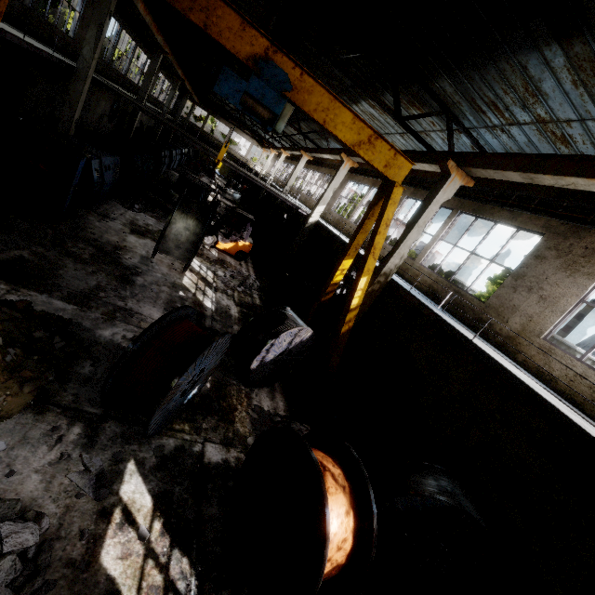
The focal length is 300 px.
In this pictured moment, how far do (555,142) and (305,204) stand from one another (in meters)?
22.8

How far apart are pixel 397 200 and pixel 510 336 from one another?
5.11 metres

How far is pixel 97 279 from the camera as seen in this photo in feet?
26.2

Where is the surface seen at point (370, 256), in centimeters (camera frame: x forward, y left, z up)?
(859, -211, 119)

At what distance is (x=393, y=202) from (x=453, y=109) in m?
4.51

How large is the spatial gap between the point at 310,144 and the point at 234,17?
27.5 meters

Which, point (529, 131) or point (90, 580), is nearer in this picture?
point (90, 580)

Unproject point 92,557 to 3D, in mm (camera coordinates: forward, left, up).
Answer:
(3480, 2398, -3040)

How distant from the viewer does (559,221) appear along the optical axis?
8750 mm

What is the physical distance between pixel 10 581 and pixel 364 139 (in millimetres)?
9712

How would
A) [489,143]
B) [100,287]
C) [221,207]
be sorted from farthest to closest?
[221,207] → [489,143] → [100,287]

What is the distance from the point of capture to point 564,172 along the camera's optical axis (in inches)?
239

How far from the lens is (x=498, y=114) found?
862cm

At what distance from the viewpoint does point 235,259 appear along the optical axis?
16.2 meters

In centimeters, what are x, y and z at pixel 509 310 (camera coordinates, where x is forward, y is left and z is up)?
(894, -635, -38)

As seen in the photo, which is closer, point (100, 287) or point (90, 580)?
point (90, 580)

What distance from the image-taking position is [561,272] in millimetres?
8156

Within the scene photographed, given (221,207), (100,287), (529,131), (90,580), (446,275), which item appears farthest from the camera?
(446,275)

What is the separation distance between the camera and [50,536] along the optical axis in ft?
11.3

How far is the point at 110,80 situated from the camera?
2252 cm

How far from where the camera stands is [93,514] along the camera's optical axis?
381 centimetres

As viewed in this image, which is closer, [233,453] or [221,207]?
[233,453]

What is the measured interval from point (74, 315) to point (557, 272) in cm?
1223
